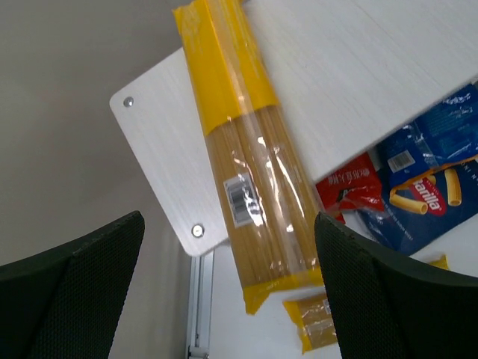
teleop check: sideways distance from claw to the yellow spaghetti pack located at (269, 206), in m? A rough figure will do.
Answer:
right 0.03 m
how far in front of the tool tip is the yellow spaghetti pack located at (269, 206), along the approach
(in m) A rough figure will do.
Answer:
0.05 m
